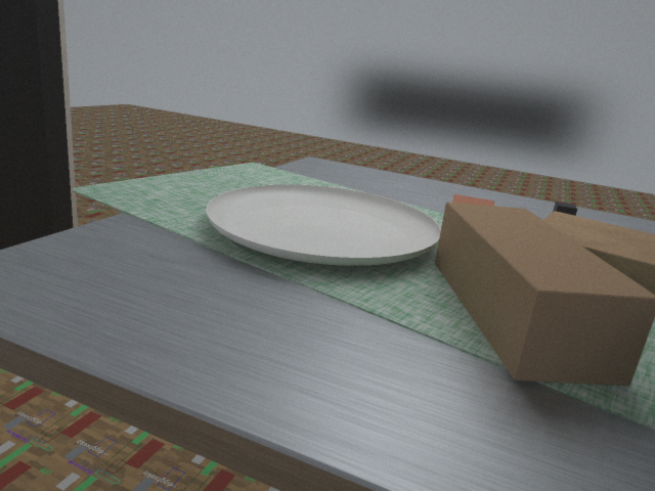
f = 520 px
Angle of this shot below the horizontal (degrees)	20
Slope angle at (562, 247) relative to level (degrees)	0
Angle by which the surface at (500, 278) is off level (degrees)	90
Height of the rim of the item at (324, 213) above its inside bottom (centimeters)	2
